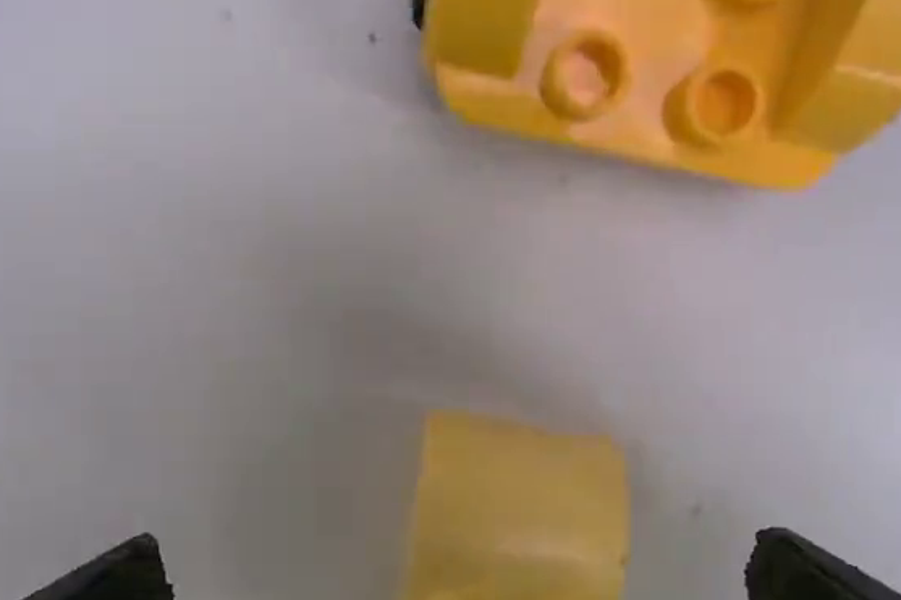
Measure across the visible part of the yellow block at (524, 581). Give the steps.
Physical size ≈ 2.9 cm
Edges: (407, 563), (619, 597)
Size in pixels = √((619 - 407)² + (597 - 563)²) = 215 px
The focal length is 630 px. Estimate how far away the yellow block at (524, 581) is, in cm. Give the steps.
Depth = focal length · physical size / size in pixels = 630 · 2.9 / 215 = 8.5 cm
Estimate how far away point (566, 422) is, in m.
0.11
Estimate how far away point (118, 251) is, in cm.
10.2
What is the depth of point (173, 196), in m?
0.10
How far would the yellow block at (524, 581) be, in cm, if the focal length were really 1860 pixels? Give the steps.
Depth = focal length · physical size / size in pixels = 1860 · 2.9 / 215 = 25.1 cm
